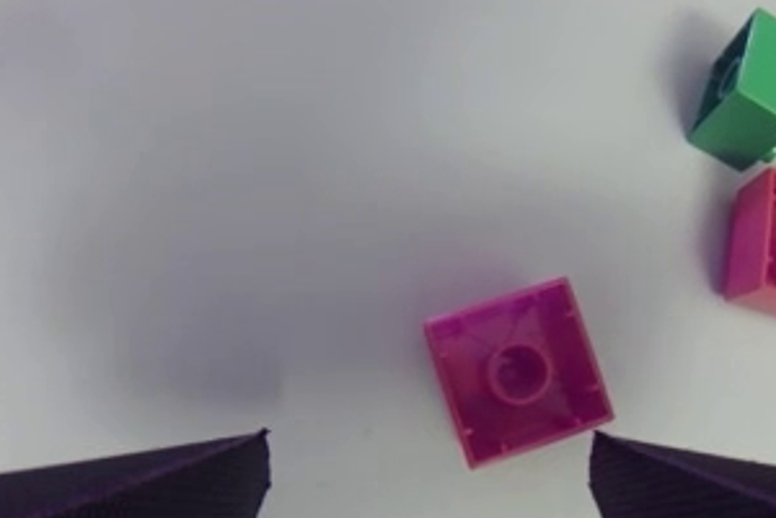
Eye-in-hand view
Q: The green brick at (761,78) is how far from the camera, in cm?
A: 12.1
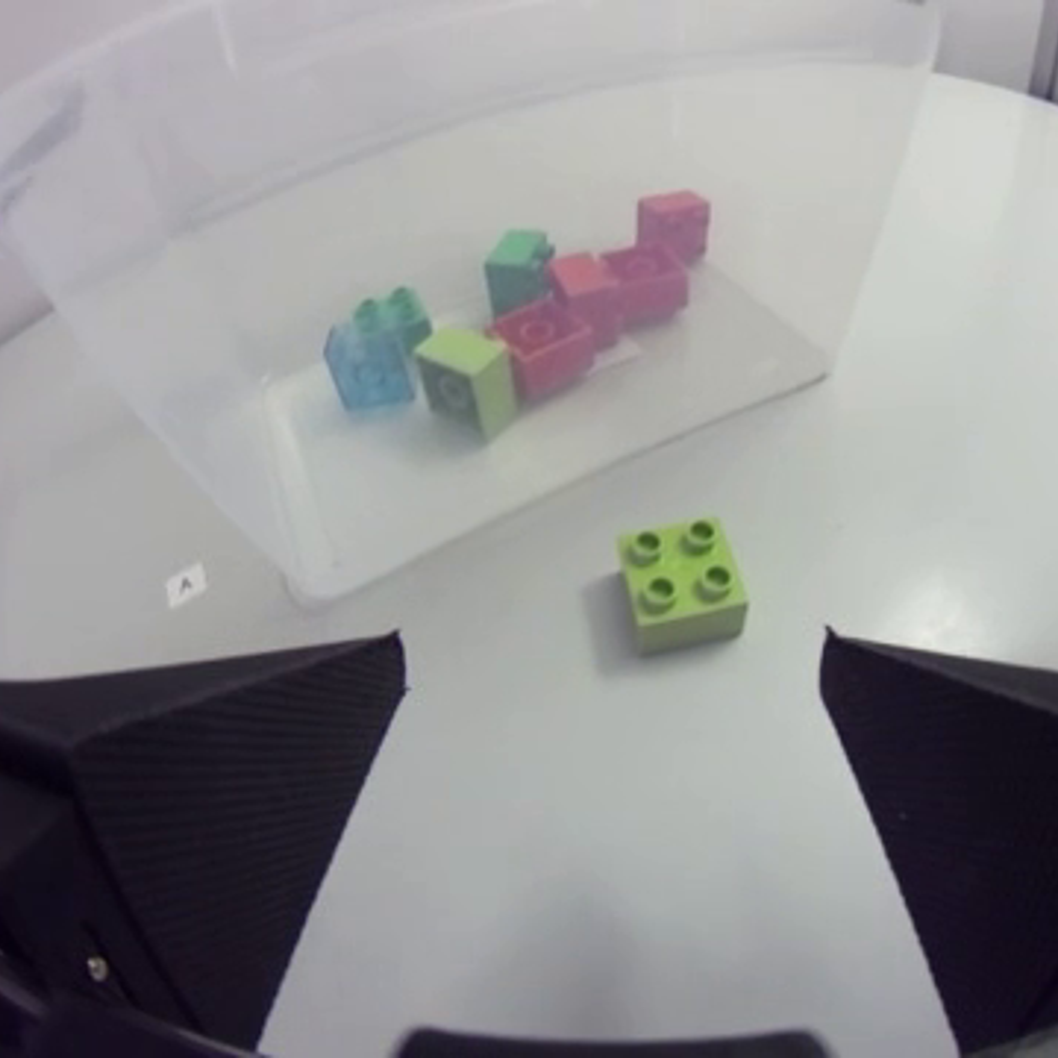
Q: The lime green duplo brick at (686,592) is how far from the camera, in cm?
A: 18.4
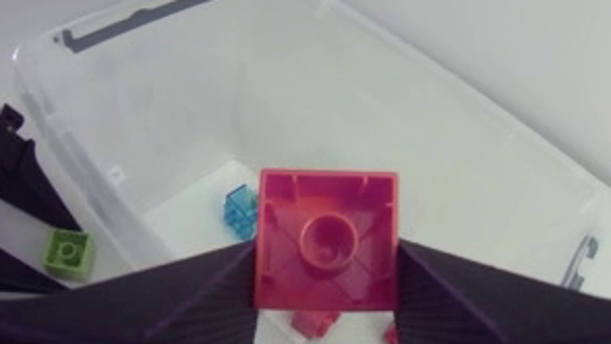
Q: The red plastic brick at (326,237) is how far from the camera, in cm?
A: 10.1
